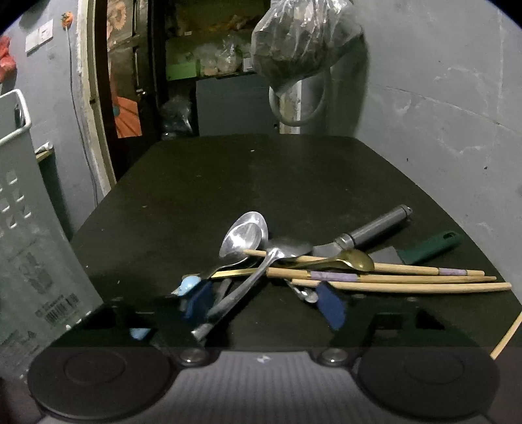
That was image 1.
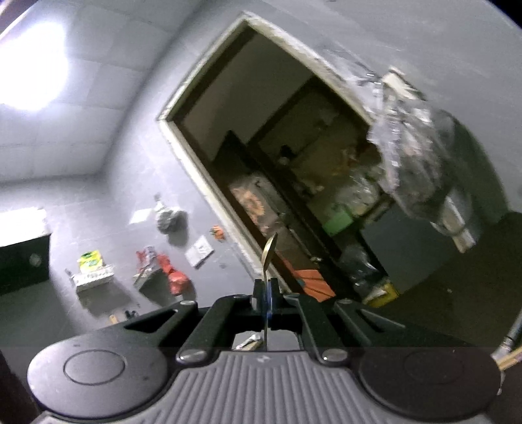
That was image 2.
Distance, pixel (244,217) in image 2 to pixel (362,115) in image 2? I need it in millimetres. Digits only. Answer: 685
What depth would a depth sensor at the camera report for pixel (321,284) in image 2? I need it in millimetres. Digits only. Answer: 1735
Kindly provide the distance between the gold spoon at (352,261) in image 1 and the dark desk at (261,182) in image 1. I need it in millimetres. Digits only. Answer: 189
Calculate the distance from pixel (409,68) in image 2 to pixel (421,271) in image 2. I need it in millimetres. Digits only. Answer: 972
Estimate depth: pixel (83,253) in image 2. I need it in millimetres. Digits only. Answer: 1186
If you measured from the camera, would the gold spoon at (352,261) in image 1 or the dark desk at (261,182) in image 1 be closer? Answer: gold spoon
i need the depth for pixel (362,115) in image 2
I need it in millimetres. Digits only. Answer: 757
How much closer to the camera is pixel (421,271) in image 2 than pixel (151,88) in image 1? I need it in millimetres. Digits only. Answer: 243
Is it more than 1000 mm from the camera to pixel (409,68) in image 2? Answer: no
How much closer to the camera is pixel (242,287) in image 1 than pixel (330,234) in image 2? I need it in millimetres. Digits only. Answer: 1895
